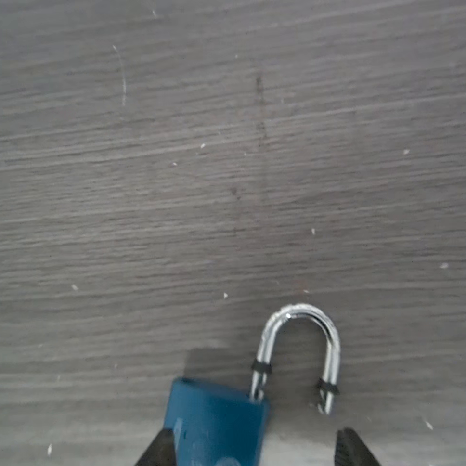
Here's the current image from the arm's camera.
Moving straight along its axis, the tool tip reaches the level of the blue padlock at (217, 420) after 1.9 cm.
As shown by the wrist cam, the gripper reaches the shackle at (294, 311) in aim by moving up.
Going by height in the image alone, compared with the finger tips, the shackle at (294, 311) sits higher.
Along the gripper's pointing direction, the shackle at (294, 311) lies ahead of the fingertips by 4.3 cm.
